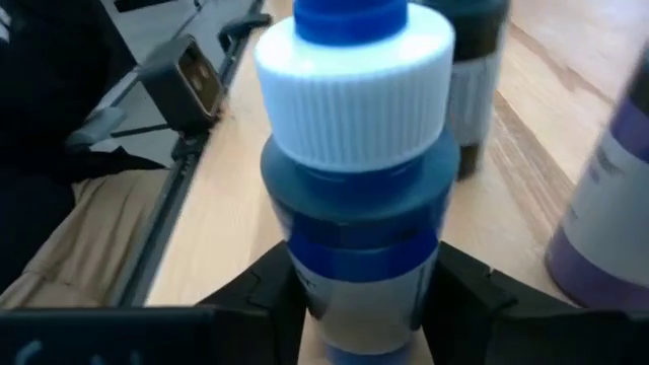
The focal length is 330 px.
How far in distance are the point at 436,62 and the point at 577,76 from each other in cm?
20.6

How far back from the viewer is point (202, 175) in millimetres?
195

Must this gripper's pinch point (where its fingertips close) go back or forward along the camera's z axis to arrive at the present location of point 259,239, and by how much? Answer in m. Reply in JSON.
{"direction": "forward", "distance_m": 0.042}

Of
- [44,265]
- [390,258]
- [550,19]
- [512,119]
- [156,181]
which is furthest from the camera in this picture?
[156,181]

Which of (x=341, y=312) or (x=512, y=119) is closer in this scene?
(x=341, y=312)

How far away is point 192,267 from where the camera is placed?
147 millimetres

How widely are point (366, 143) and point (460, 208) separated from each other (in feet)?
0.36

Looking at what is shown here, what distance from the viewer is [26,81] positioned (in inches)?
18.05

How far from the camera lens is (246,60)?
1.017ft

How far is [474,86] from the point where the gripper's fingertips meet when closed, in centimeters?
7.0

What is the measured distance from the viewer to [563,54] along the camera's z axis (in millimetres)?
214

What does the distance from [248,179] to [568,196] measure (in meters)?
0.15

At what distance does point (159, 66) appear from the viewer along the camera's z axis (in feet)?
0.63

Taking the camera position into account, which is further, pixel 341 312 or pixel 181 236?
pixel 181 236

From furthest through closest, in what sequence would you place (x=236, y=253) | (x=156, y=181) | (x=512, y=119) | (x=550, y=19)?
(x=156, y=181)
(x=550, y=19)
(x=512, y=119)
(x=236, y=253)

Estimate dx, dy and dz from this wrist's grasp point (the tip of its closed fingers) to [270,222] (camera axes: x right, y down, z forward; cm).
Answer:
(-3.8, 0.0, 4.9)

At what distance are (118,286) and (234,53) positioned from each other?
25.7cm

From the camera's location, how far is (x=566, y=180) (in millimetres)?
142

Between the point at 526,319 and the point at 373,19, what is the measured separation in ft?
0.17

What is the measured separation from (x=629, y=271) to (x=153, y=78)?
0.758ft

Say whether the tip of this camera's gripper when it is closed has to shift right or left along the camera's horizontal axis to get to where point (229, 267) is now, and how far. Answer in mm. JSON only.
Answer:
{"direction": "left", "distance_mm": 53}

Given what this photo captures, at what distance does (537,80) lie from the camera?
0.20 meters

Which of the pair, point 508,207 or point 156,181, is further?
point 156,181

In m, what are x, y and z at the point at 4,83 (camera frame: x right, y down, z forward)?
(-0.433, -0.135, 0.438)

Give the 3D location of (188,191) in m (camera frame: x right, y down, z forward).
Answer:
(-0.079, 0.004, 0.188)

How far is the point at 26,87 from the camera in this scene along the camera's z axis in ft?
1.51

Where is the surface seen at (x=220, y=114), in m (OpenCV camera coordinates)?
(-0.079, -0.052, 0.244)
